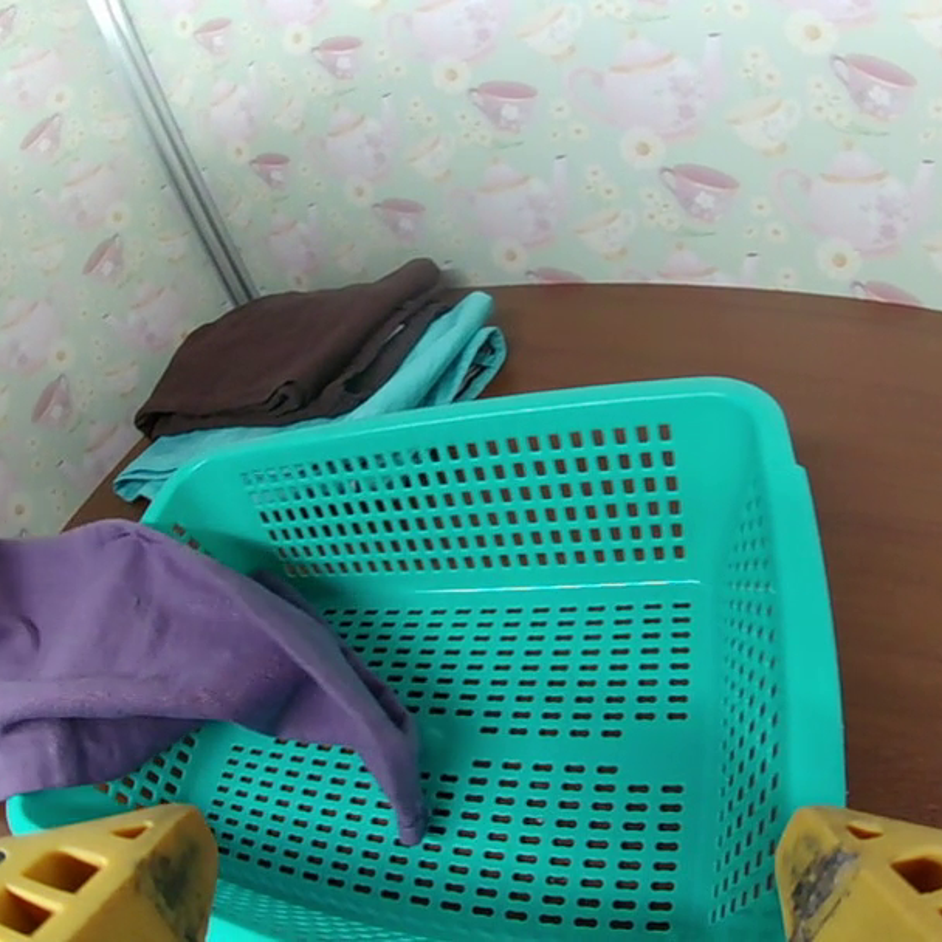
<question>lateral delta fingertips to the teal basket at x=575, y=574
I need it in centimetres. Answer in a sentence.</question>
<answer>With respect to the gripper tips, the lateral displacement of the teal basket is 2.9 centimetres to the right.</answer>
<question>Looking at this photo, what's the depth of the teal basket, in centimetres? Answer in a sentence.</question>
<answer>Along the camera's viewing axis, the teal basket is 34.7 centimetres out.</answer>
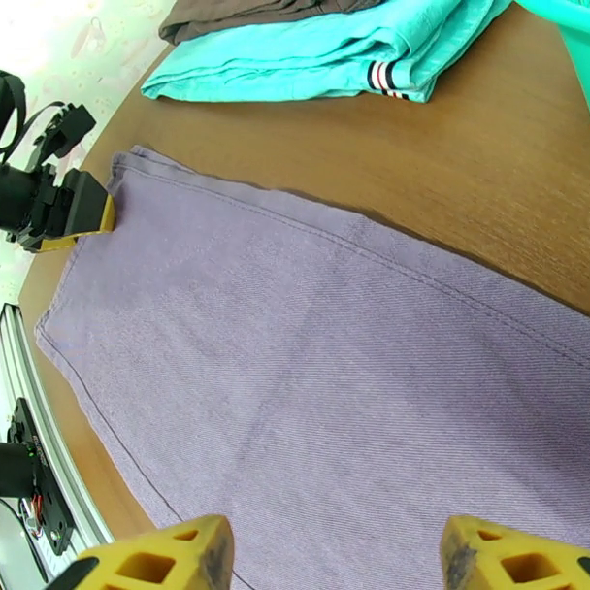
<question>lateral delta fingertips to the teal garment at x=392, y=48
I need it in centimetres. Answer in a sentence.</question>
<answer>With respect to the gripper tips, the lateral displacement of the teal garment is 2.4 centimetres to the right.</answer>
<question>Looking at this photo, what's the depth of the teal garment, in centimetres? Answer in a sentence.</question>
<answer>Along the camera's viewing axis, the teal garment is 20.1 centimetres out.</answer>
